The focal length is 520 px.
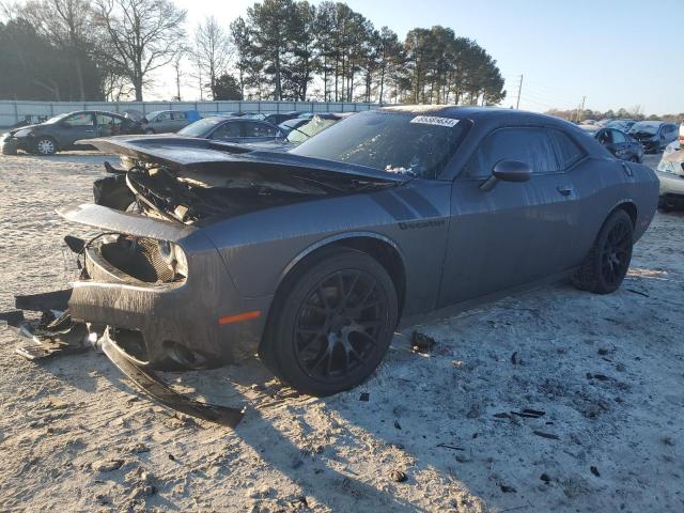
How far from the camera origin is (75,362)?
329cm

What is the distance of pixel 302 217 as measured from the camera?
270 centimetres

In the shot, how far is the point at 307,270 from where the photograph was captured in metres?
2.72

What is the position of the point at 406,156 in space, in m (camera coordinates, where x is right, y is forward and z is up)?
(0.44, 3.54, 0.68)

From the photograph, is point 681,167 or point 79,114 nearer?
point 681,167

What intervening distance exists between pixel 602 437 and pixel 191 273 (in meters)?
2.25

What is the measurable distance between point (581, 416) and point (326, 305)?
156 centimetres

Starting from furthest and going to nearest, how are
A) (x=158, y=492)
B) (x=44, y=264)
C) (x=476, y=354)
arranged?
1. (x=44, y=264)
2. (x=476, y=354)
3. (x=158, y=492)

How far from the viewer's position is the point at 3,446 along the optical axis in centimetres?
246

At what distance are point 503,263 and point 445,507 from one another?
1966 mm

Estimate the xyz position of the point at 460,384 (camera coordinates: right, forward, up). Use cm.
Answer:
(72, 319, -78)

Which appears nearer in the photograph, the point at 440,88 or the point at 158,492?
the point at 158,492

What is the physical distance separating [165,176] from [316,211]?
883 millimetres

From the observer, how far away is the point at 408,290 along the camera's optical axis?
3.22 metres

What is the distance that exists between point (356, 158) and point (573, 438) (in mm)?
2161

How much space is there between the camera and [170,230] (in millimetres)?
2510

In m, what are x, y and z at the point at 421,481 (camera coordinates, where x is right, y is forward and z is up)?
(0.36, 2.35, -1.01)

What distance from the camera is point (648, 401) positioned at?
10.2 ft

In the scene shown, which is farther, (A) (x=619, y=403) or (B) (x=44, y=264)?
(B) (x=44, y=264)

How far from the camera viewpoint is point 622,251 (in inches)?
197

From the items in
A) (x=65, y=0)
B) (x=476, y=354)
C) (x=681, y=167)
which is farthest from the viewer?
(x=65, y=0)

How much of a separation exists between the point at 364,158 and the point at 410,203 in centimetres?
65

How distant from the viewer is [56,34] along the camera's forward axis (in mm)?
48844
